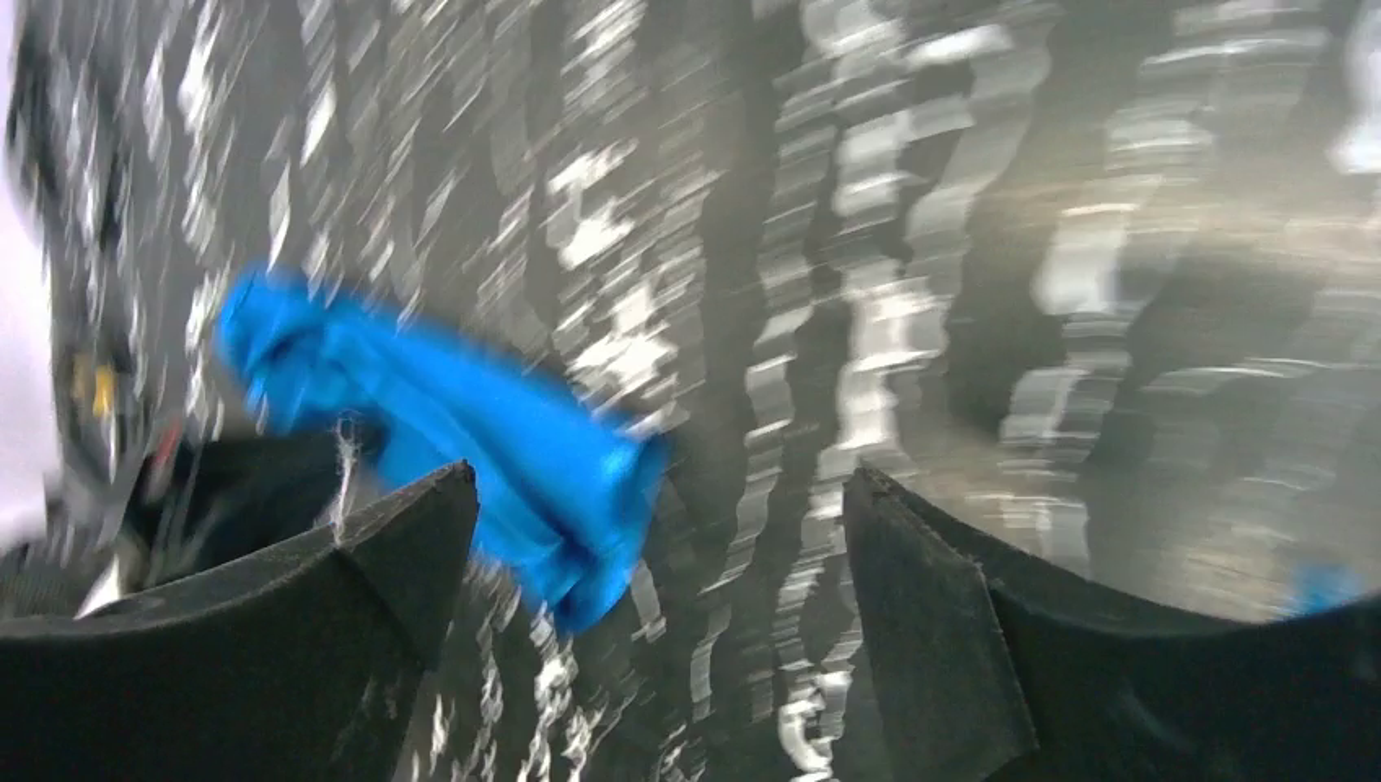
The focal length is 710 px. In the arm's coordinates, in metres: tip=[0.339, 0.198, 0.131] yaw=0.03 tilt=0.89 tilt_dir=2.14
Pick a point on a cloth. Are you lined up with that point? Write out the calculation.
Cloth: at (328, 362)
Going straight down, the gripper lands at: (844, 409)
Error right in the image ≈ -0.272 m
Error up in the image ≈ 0.006 m
Image right, in the arm's axes = (cos(yaw), sin(yaw)) = (cos(0.03), sin(0.03)) = (1.000, 0.030)
Image up, in the arm's axes = (-sin(yaw), cos(yaw)) = (-0.030, 1.000)
Move = error right * image right + error up * image up = -0.272 * (1.000, 0.030) + 0.006 * (-0.030, 1.000) = (-0.272, -0.002) m
Target = tip + move = (0.339, 0.198) + (-0.272, -0.002) = (0.067, 0.196) m
Distance to move = sqrt((-0.272)^2 + (-0.002)^2) = 0.272 m
Lined up (within 0.02 m)? 0.272 >= 0.02, so no
